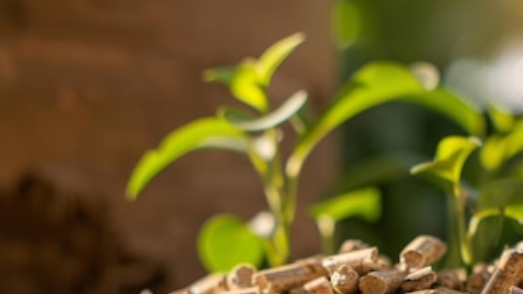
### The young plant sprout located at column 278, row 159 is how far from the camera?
approximately 0.361 m

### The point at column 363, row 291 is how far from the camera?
approximately 0.296 m

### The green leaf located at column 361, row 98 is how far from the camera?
approximately 0.350 m

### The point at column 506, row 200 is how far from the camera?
approximately 0.339 m

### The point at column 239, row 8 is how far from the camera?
approximately 0.438 m

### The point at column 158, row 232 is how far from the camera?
approximately 0.429 m

